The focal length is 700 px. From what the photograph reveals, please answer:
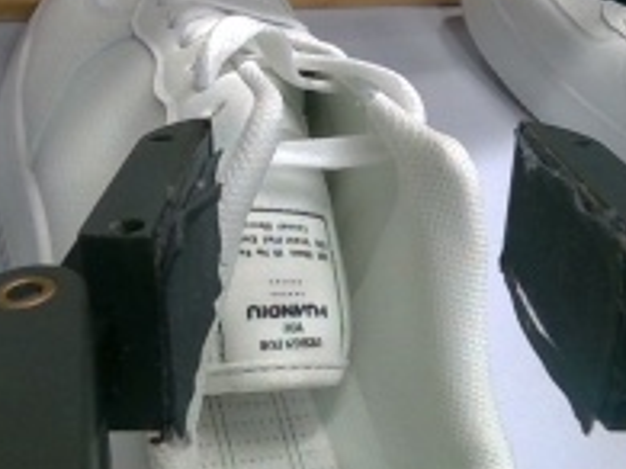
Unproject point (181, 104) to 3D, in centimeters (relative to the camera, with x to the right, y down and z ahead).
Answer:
(-3.0, -3.0, 15.8)

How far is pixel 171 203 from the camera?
86 millimetres

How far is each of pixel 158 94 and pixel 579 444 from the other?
0.696 ft

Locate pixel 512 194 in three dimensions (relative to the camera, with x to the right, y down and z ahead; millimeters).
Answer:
(33, -7, 114)

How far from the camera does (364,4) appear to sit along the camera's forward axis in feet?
1.32

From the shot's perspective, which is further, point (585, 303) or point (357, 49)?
point (357, 49)

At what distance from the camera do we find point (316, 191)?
18.7cm

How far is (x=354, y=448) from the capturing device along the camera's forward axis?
7.13 inches

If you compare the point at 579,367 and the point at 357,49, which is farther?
the point at 357,49

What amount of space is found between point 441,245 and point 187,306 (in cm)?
7.7

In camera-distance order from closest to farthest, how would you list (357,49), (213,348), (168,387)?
1. (168,387)
2. (213,348)
3. (357,49)

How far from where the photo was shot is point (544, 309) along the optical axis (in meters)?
0.10

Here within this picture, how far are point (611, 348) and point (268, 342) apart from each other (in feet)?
0.31

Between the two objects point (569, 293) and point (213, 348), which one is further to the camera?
point (213, 348)

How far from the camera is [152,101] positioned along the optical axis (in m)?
0.17

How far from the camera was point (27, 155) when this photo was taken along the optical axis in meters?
0.19

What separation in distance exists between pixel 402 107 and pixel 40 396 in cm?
12.1

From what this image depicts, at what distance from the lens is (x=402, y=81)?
0.551 ft

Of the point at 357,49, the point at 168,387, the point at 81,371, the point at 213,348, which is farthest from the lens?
the point at 357,49

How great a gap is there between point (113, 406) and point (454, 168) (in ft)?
0.29

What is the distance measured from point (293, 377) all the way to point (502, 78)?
0.31 metres

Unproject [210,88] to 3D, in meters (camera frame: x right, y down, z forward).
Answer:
(-0.022, -0.031, 0.145)

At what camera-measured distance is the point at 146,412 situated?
3.38 inches
